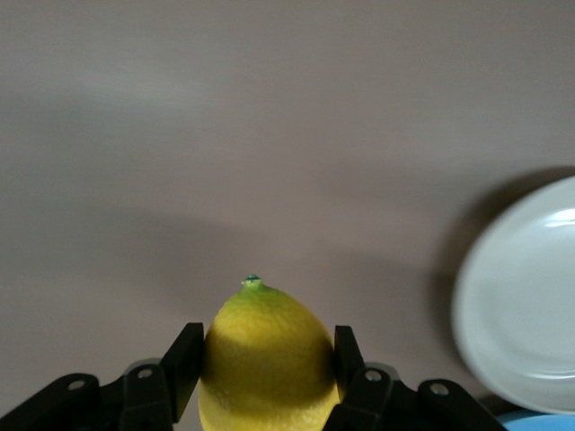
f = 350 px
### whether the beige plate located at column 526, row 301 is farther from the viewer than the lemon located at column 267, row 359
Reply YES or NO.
YES

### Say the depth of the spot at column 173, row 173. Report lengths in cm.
27.2 centimeters

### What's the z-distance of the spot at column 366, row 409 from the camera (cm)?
9.2 centimeters

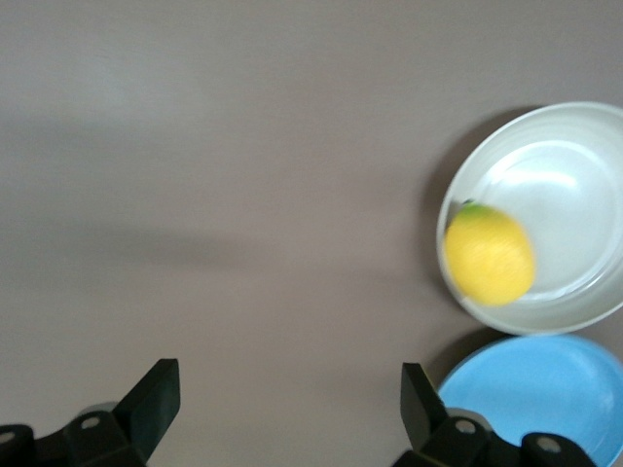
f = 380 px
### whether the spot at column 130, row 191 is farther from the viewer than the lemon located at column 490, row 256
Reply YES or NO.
YES

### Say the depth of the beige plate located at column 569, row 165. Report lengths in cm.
31.3 centimeters

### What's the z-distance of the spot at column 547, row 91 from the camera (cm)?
30.5 centimeters

